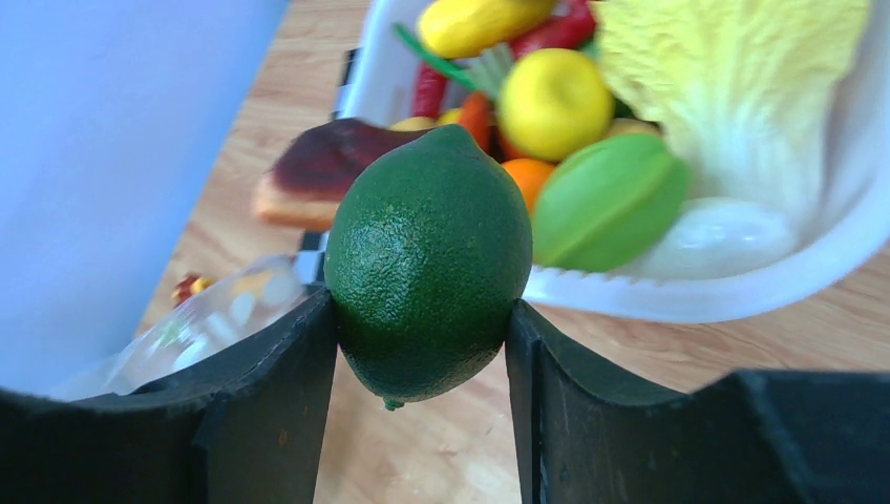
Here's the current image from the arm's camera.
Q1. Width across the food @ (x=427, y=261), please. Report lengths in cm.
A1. 6.2 centimeters

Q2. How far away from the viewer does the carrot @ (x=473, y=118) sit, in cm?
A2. 33.7 centimeters

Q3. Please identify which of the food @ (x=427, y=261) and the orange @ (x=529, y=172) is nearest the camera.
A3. the food

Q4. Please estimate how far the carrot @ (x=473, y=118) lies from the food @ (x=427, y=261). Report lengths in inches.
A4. 9.6 inches

